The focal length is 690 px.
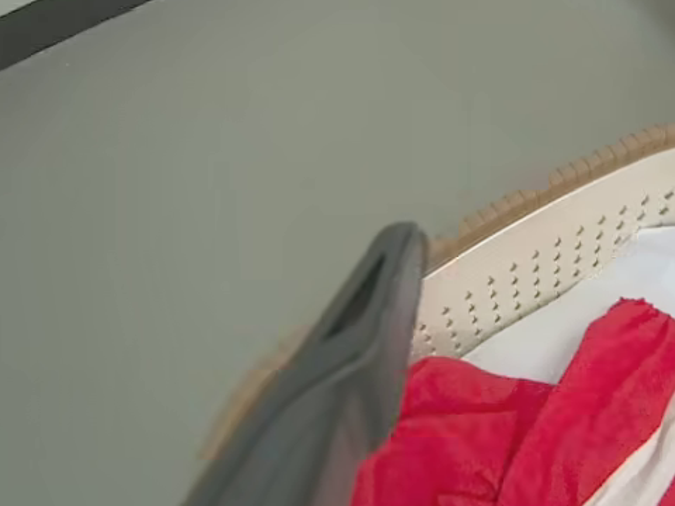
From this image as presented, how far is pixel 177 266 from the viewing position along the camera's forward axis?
0.474m

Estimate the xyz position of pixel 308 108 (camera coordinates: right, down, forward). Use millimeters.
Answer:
(-19, -100, 497)

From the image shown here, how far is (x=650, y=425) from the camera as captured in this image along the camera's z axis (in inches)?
10.25

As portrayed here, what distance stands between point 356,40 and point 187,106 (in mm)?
124

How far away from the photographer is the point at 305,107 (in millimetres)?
498

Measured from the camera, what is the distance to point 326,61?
50.9cm

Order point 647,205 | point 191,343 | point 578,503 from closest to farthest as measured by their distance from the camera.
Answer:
point 578,503 → point 647,205 → point 191,343

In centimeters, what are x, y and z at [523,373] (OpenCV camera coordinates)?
(9.3, 6.2, 34.7)

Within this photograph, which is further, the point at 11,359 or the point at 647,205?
the point at 11,359

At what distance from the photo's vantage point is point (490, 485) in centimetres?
28.5

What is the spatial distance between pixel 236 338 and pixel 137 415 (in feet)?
0.216

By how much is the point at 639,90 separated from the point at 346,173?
21.1cm

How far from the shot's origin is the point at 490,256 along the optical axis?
0.301 meters

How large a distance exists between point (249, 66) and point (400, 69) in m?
0.107

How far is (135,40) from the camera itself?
0.548 metres

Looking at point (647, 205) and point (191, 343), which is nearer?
point (647, 205)

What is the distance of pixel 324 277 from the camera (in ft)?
1.474

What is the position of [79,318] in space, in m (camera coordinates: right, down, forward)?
(-0.148, 0.037, 0.476)

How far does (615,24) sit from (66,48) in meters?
0.400

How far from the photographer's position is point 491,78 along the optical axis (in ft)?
1.559

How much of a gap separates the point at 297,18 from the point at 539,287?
29.6 cm

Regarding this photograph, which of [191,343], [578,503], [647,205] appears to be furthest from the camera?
[191,343]
